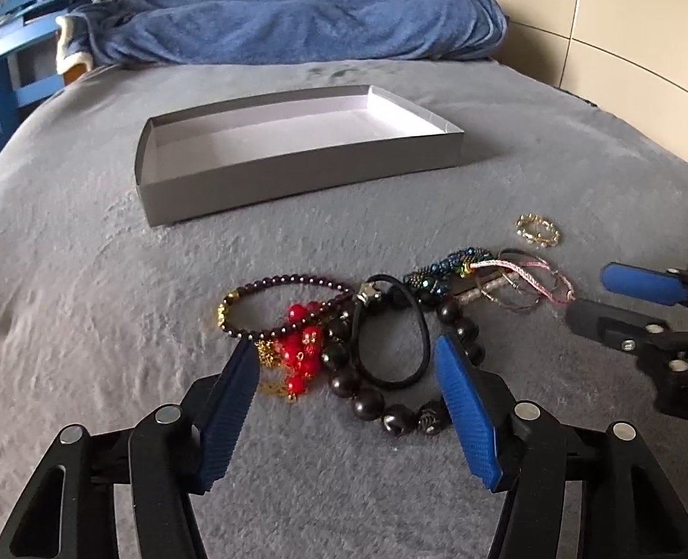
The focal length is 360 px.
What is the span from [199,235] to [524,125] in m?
0.50

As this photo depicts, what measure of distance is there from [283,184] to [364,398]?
6.98 inches

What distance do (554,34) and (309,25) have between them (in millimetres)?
1195

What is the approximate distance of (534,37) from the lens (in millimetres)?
1244

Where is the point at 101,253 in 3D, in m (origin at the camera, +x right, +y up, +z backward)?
(-0.176, 0.016, -0.214)

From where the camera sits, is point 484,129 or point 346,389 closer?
point 346,389

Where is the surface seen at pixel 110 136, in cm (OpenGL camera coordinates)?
(-32.1, 18.8, -37.9)

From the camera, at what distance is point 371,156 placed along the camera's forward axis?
0.28 m

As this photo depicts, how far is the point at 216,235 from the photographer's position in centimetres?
23.4

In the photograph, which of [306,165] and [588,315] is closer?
[588,315]

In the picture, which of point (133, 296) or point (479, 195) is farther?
point (479, 195)

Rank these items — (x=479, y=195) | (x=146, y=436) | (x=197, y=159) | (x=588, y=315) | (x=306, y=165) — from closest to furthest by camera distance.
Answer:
(x=146, y=436)
(x=588, y=315)
(x=306, y=165)
(x=479, y=195)
(x=197, y=159)

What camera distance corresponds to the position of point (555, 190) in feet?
1.02

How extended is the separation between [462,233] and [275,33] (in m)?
0.87

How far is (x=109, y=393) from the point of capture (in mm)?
141

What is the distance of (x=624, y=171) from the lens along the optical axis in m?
0.39

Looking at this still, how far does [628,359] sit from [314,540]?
197mm

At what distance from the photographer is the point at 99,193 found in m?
0.27

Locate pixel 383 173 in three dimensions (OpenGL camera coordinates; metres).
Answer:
(0.034, 0.091, -0.295)

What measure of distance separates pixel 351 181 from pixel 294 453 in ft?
0.72

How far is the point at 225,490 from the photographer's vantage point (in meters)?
0.12

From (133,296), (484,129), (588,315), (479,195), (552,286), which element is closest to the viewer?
(588,315)

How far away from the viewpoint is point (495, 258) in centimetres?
22.4
